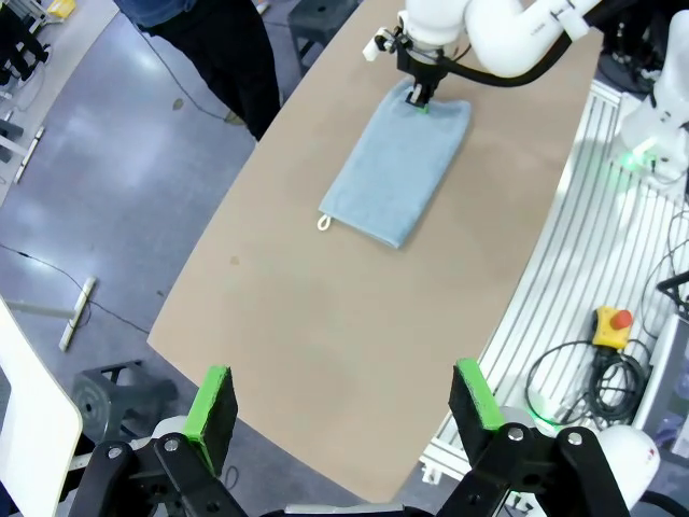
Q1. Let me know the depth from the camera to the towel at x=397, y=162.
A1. 73.9 cm

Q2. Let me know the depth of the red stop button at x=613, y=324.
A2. 65.5 cm

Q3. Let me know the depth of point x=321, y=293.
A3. 71.8 cm

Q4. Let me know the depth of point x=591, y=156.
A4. 79.6 cm

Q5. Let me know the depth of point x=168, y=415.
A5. 165.6 cm

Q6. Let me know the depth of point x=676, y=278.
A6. 58.8 cm

